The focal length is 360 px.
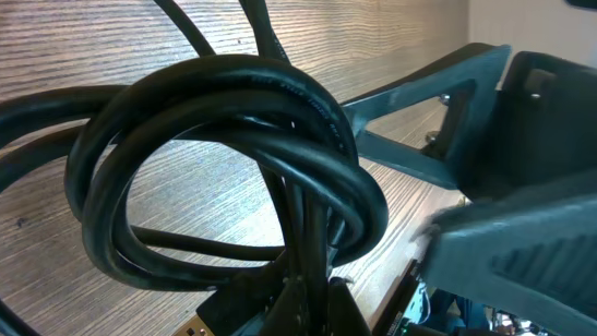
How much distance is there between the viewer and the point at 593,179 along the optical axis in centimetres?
7.1

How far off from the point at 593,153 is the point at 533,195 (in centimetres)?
5.9

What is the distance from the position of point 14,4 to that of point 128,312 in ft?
0.48

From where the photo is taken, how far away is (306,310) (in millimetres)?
77

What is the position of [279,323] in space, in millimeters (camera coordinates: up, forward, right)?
(-29, 66, -3)

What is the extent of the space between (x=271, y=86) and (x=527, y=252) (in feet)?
0.22

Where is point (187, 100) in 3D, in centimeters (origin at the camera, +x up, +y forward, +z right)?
(1.3, 7.1, -2.2)

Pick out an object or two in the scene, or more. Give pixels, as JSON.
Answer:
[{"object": "cables", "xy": [230, 92]}]

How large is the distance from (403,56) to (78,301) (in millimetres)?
426

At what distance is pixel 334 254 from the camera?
0.317 feet

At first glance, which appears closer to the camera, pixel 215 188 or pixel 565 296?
pixel 565 296

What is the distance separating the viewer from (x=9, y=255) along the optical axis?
144 mm

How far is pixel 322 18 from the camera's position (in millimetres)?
299

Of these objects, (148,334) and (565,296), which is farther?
(148,334)

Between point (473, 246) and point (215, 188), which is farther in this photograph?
point (215, 188)

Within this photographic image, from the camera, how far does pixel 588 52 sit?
640 mm

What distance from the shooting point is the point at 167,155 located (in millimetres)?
195

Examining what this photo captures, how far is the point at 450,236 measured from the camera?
69 millimetres
